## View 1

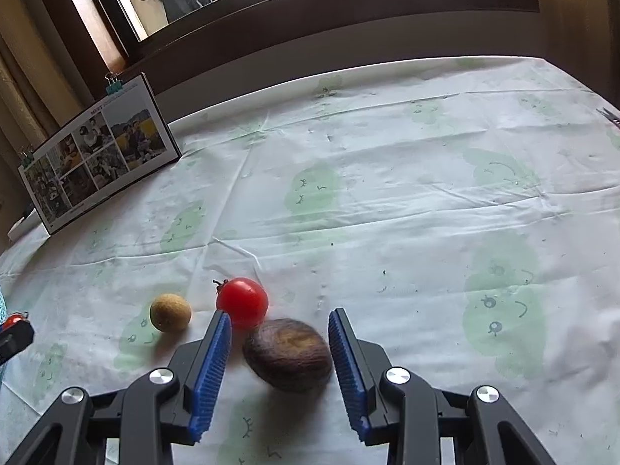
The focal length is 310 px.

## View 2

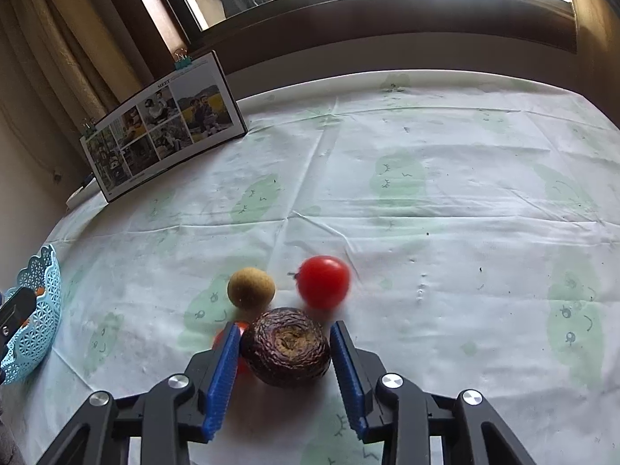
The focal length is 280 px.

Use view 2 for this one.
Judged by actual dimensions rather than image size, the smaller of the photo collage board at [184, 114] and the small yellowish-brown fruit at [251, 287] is the small yellowish-brown fruit.
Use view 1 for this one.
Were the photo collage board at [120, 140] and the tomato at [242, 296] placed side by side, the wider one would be the photo collage board.
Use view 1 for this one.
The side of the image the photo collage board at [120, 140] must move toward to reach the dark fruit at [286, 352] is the right.
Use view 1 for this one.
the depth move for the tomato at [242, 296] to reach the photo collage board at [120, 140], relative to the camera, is farther
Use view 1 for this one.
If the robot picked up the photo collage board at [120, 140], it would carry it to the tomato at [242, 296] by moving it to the right in the frame.
